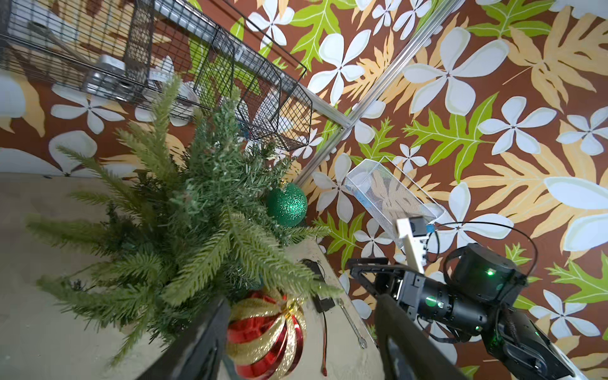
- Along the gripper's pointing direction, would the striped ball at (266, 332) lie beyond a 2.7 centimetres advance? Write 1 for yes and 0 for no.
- 1
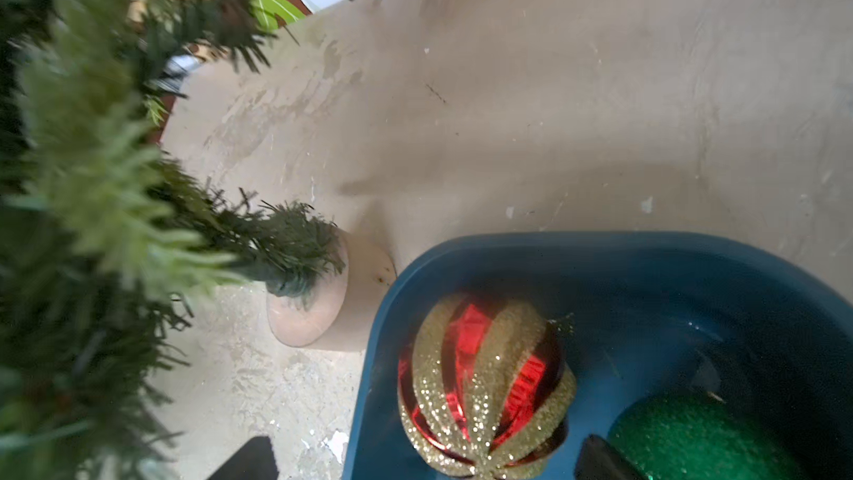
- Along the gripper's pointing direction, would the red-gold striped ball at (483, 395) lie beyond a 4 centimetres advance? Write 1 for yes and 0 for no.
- 0
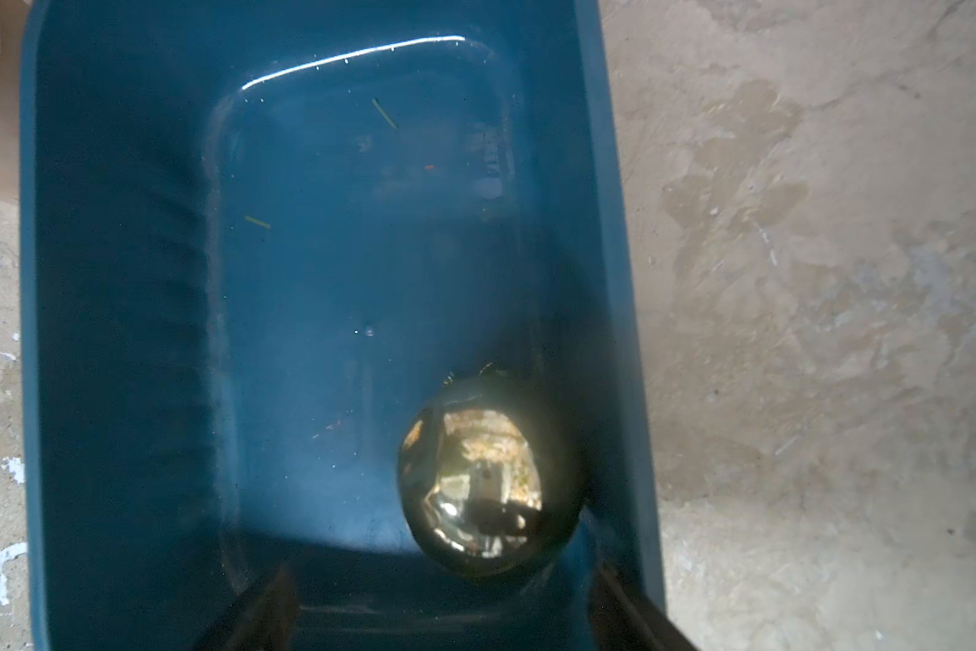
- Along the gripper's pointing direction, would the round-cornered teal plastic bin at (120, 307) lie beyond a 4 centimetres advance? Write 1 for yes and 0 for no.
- 1
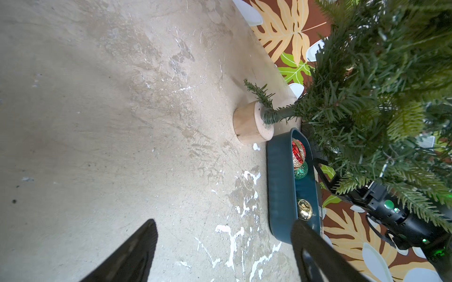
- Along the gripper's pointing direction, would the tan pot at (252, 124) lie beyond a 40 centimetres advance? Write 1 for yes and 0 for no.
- 0
